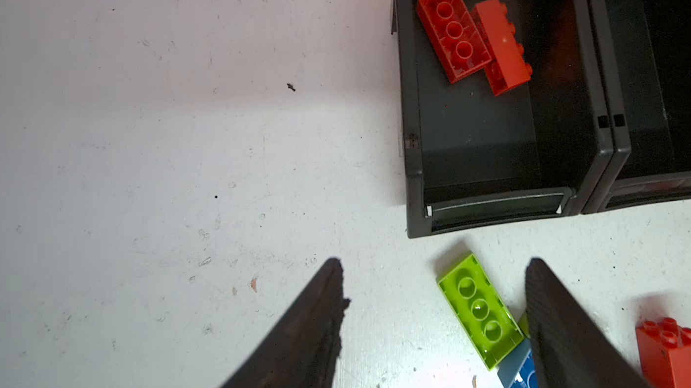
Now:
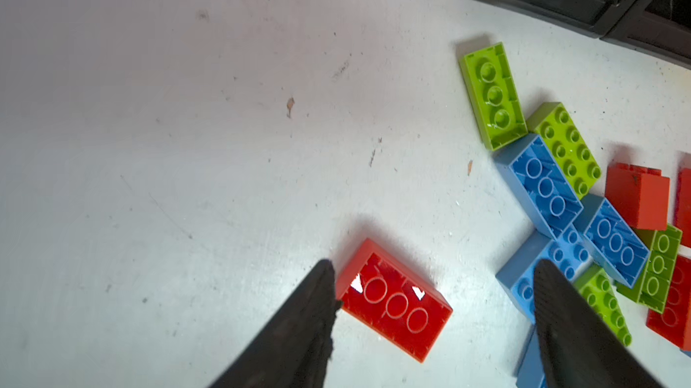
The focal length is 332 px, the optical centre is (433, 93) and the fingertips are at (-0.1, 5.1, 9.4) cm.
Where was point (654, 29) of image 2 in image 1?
[635, 188]
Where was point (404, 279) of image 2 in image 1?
out of view
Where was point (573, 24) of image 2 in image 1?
[541, 217]
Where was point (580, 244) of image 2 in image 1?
out of view
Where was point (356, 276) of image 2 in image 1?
out of view
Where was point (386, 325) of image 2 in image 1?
out of view
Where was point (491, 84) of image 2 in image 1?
[473, 299]
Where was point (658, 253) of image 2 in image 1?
out of view
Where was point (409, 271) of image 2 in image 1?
out of view
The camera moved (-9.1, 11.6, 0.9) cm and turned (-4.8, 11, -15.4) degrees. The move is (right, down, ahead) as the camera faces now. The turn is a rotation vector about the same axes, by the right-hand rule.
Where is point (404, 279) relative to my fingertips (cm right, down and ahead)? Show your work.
Same point in image 1: out of view, so can't triangulate
Depth ~ 19.2 cm
Right of the camera ~ -1.7 cm
Down from the camera ~ 10.1 cm
From the fingertips = (right, down, depth) - fingertips = (-1.7, 10.1, 19.2) - (-0.1, 5.1, 9.4) = (-1.6, 5.0, 9.8) cm
Would closing now pinch that exact spot? no
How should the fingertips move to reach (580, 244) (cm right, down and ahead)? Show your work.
Same point in image 1: out of view, so can't triangulate
Depth ~ 24.3 cm
Right of the camera ~ 10.8 cm
Down from the camera ~ 10.4 cm
From the fingertips = (right, down, depth) - fingertips = (10.8, 10.4, 24.3) - (-0.1, 5.1, 9.4) = (10.9, 5.3, 14.9) cm
Would closing now pinch that exact spot? no
